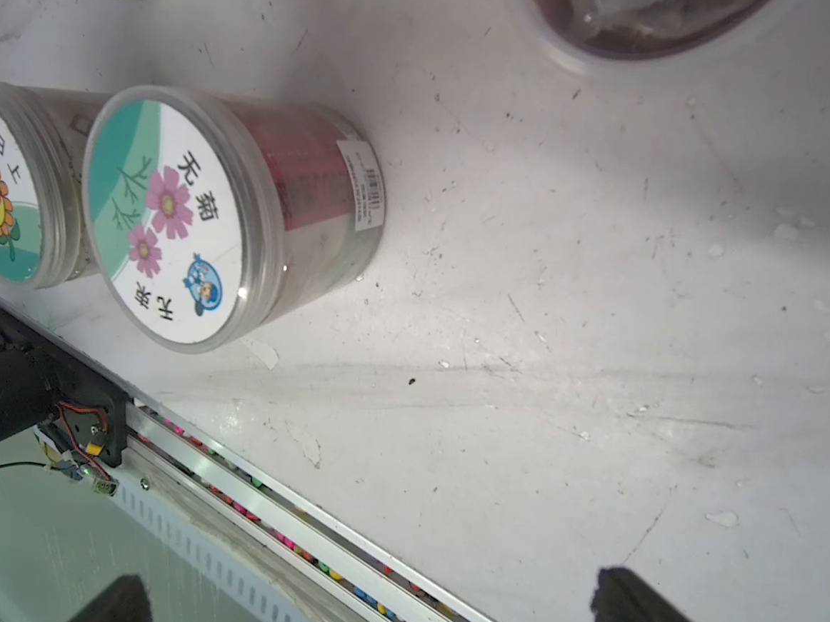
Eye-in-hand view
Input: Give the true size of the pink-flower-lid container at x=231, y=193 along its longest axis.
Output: approx. 11.4 centimetres
